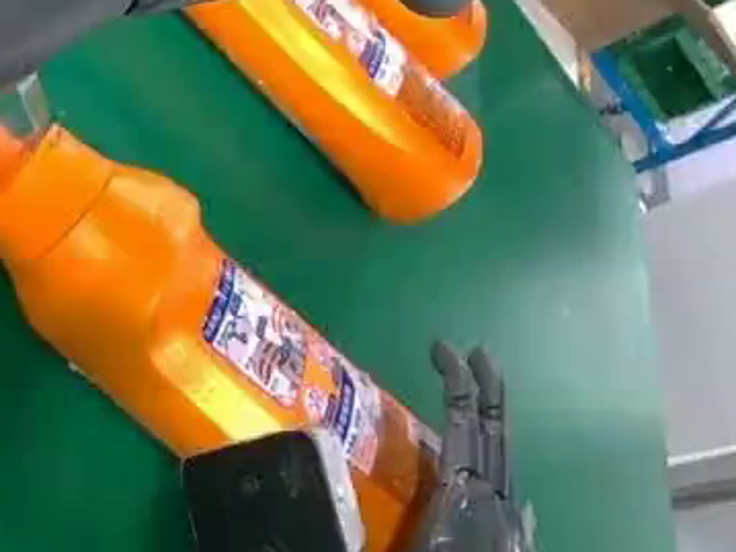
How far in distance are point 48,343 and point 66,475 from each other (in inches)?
1.98

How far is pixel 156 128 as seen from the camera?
0.417 metres

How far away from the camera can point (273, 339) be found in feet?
1.198

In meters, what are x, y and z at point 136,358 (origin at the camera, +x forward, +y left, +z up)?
(0.320, 0.086, -0.030)

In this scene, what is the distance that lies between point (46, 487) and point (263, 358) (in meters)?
0.096

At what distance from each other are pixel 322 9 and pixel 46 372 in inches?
8.98

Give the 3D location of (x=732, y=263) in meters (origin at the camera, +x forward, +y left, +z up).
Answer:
(1.543, -0.597, 0.024)

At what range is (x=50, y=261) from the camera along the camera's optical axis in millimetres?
297

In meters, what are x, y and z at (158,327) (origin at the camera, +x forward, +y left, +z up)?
(0.319, 0.077, -0.019)

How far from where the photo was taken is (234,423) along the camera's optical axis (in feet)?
1.132

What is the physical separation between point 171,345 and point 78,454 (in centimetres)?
5.8

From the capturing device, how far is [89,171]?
30.3cm

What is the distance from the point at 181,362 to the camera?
32.9 centimetres

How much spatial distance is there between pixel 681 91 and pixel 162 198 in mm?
2235

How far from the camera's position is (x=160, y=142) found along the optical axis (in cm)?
41.5

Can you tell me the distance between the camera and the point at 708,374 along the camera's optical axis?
55.74 inches

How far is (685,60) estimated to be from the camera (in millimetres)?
2262

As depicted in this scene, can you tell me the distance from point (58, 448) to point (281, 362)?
0.094 metres
